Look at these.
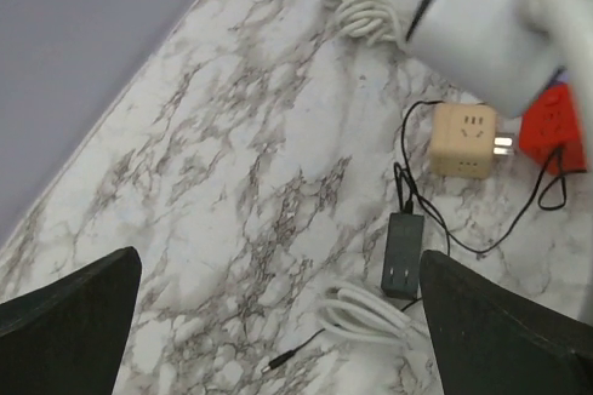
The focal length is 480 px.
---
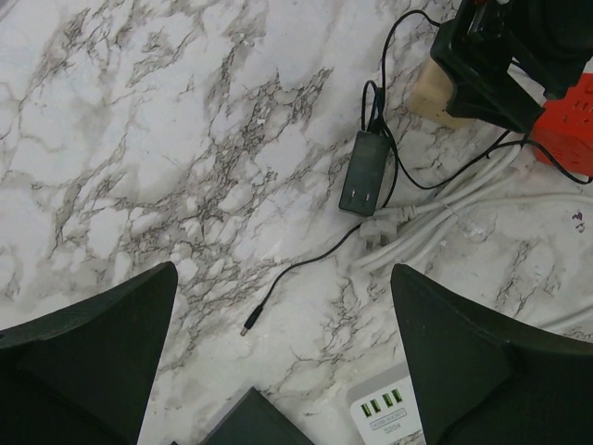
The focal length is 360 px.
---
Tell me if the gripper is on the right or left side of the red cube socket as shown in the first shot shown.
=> left
